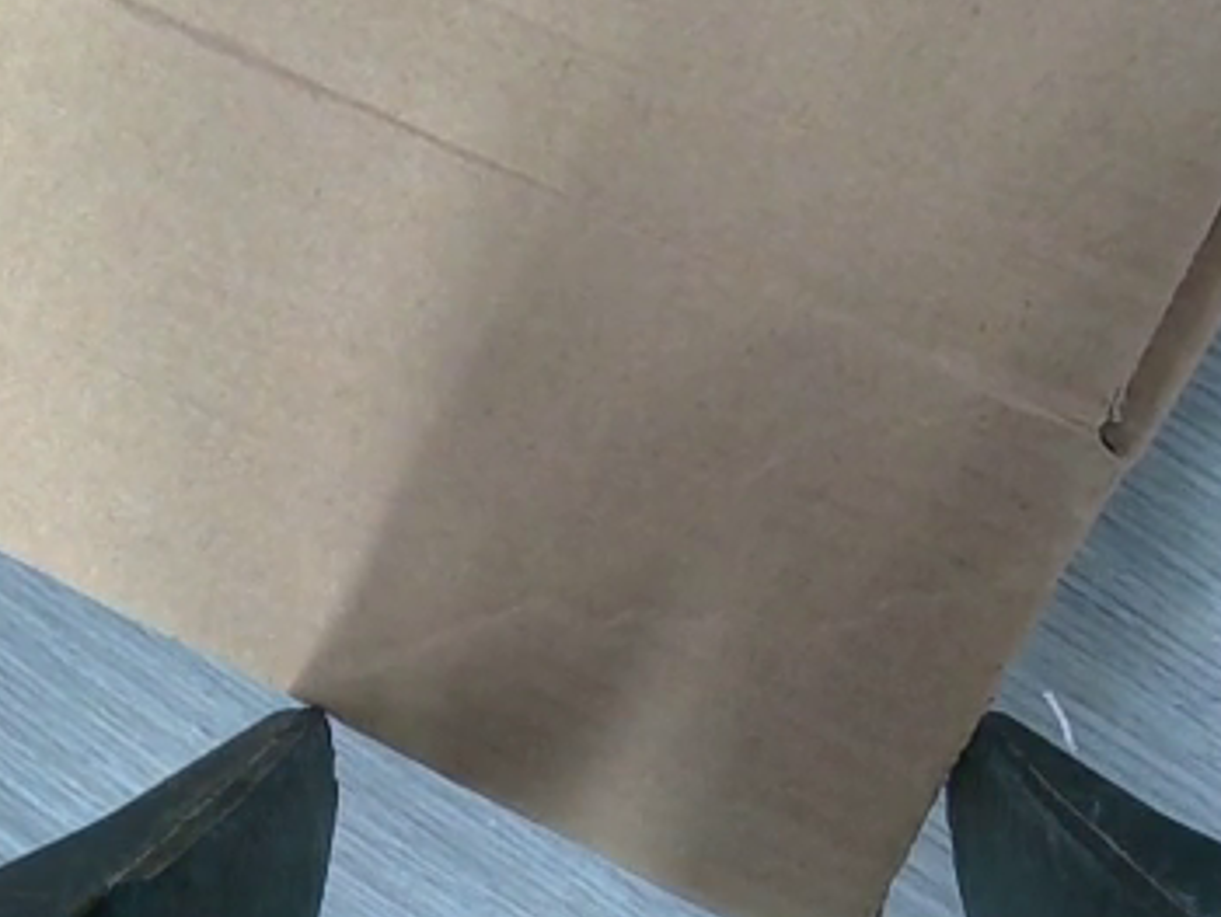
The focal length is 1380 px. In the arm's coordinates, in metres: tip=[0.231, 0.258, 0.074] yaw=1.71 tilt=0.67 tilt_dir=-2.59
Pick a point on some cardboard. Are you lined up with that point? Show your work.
Cardboard: pixel (563, 235)
Going straight down, the gripper lands at: (627, 730)
Gap right in the image ≈ -0.001 m
Gap up in the image ≈ 0.054 m
Image right, in the arm's axes = (cos(yaw), sin(yaw)) = (cos(1.71), sin(1.71)) = (-0.139, 0.990)
Image up, in the arm's axes = (-sin(yaw), cos(yaw)) = (-0.990, -0.139)
Move = gap right × image right + gap up × image up = -0.001 × (-0.139, 0.990) + 0.054 × (-0.990, -0.139) = (-0.053, -0.008) m
New position = tip + move = (0.231, 0.258) + (-0.053, -0.008) = (0.178, 0.250) m
Length of the move = √((-0.053)² + (-0.008)²) = 0.054 m
Lined up (within 0.02 m)? 0.054 ≥ 0.02, so no
